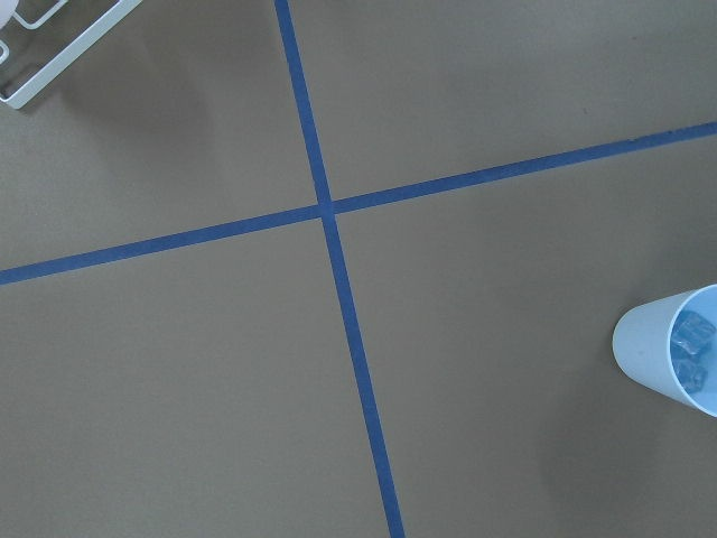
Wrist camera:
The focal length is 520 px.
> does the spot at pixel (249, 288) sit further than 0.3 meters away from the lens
yes
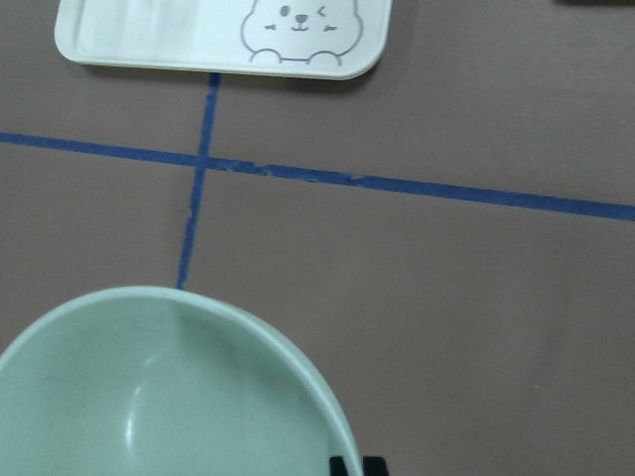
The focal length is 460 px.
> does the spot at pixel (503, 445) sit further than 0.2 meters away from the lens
yes
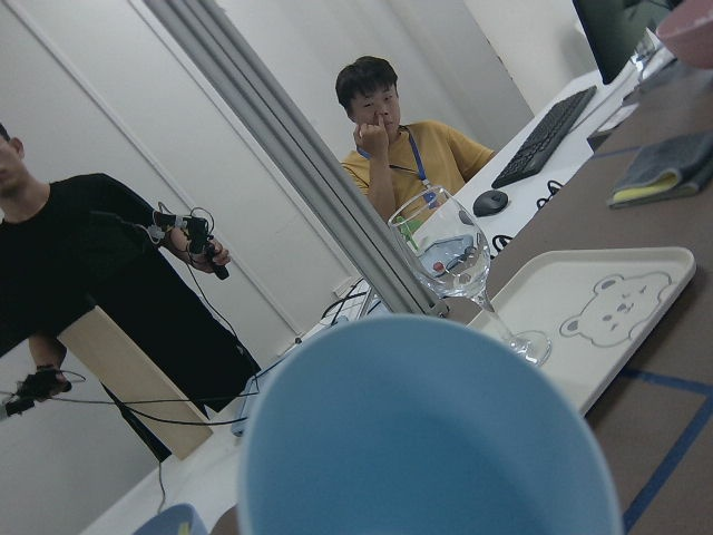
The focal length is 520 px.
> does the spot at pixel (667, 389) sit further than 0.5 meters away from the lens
no
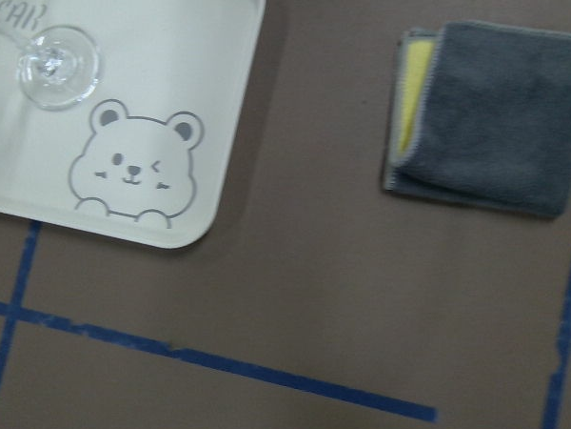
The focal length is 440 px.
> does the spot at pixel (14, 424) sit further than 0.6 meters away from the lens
no
